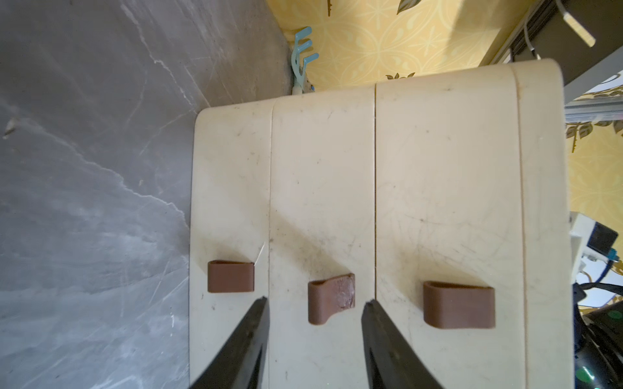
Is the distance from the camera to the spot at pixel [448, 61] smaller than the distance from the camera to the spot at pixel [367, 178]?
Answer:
No
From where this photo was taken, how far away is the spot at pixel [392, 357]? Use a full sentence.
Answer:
Measured from the camera, the spot at pixel [392, 357] is 6.5 centimeters away.
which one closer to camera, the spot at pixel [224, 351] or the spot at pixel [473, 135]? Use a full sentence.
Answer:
Comparing the spot at pixel [224, 351] with the spot at pixel [473, 135], the nearer to the camera is the spot at pixel [224, 351].
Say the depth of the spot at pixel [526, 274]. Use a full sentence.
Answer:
From the lens, the spot at pixel [526, 274] is about 11.0 centimeters away.
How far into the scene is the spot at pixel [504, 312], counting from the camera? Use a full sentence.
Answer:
The spot at pixel [504, 312] is at a depth of 11.2 centimeters.
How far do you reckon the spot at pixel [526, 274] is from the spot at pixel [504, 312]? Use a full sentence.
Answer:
A string stretched from the spot at pixel [526, 274] to the spot at pixel [504, 312] would measure 2.2 centimeters.
